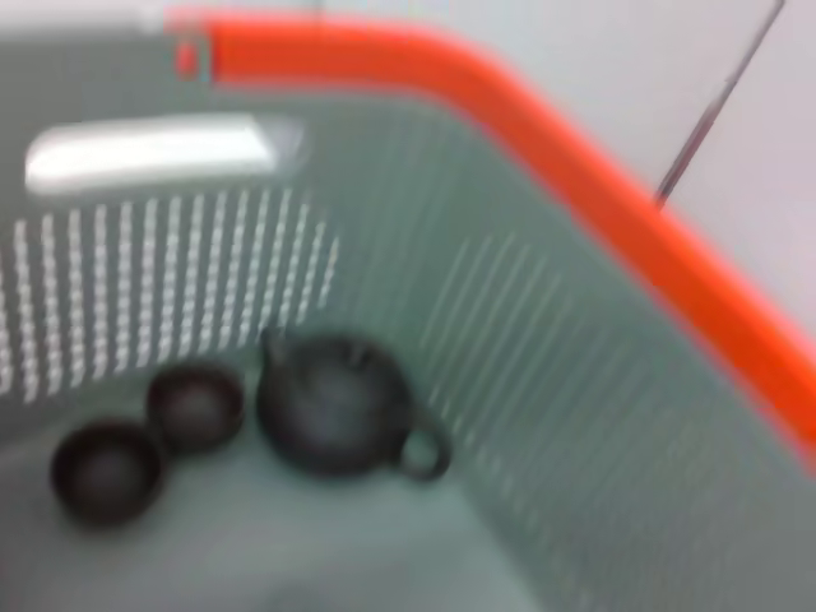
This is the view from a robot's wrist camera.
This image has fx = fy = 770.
Query: Could you tell me whether the black teapot at pixel (338, 413) would fit into a gap 4.6 in wide?
Result: yep
